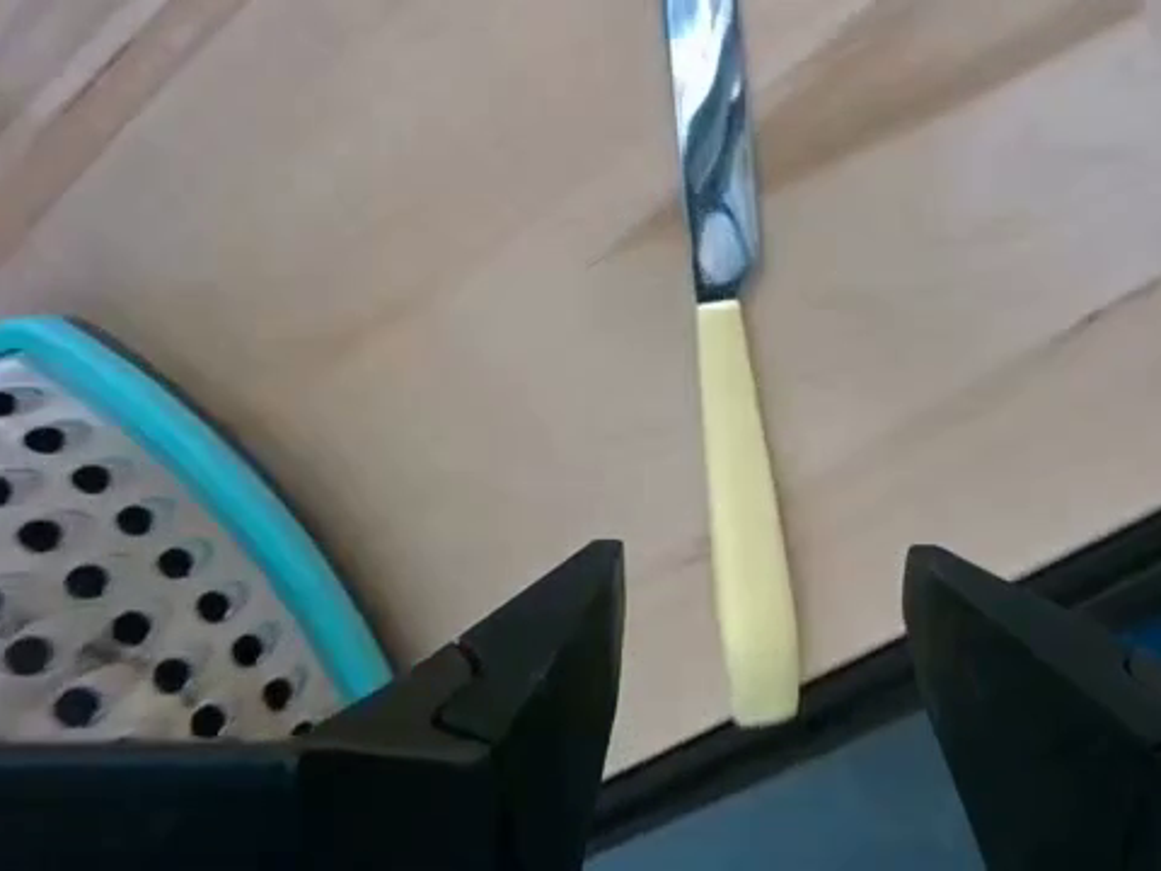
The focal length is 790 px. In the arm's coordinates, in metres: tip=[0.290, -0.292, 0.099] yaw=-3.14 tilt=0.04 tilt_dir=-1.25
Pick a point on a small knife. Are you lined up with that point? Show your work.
Small knife: pixel (741, 485)
Spot straight below the gripper: (735, 420)
Gap right in the image: about 0.001 m
Gap up in the image: about -0.015 m
Image right, in the arm's axes = (cos(yaw), sin(yaw)) = (cos(-3.14), sin(-3.14)) = (-1.000, -0.002)
Image up, in the arm's axes = (-sin(yaw), cos(yaw)) = (0.002, -1.000)
Move = gap right * image right + gap up * image up = 0.001 * (-1.000, -0.002) + (-0.015) * (0.002, -1.000) = (-0.001, 0.015) m
Goal = tip + move = (0.290, -0.292) + (-0.001, 0.015) = (0.289, -0.277) m
Distance to move = sqrt((-0.001)^2 + 0.015^2) = 0.015 m
Lined up (within 0.02 m)? 0.015 < 0.02, so yes
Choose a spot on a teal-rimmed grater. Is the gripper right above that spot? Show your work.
Teal-rimmed grater: pixel (76, 523)
Spot straight below the gripper: (735, 420)
Gap right in the image: about -0.139 m
Gap up in the image: about -0.013 m
Image right, in the arm's axes = (cos(yaw), sin(yaw)) = (cos(-3.14), sin(-3.14)) = (-1.000, -0.002)
Image up, in the arm's axes = (-sin(yaw), cos(yaw)) = (0.002, -1.000)
Move = gap right * image right + gap up * image up = -0.139 * (-1.000, -0.002) + (-0.013) * (0.002, -1.000) = (0.139, 0.013) m
Goal = tip + move = (0.290, -0.292) + (0.139, 0.013) = (0.429, -0.279) m
Distance to move = sqrt(0.139^2 + 0.013^2) = 0.140 m
Lined up (within 0.02 m)? 0.140 >= 0.02, so no
